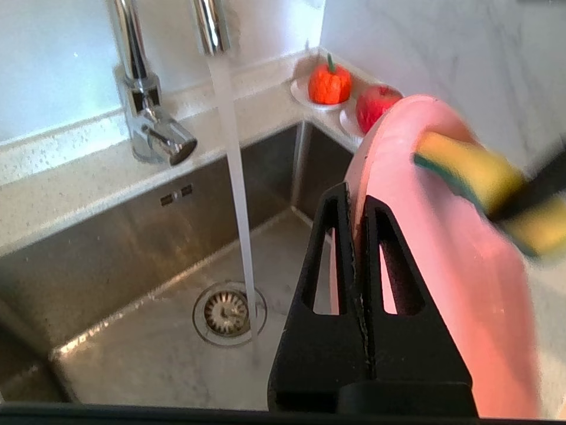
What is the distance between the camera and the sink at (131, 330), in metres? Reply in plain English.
The sink at (131, 330) sits 0.635 metres from the camera.
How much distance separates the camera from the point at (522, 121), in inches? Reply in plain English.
The range from the camera to the point at (522, 121) is 19.8 inches.
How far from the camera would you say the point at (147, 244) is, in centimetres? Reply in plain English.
The range from the camera to the point at (147, 244) is 59.4 centimetres.
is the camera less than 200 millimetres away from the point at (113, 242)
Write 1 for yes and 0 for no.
0
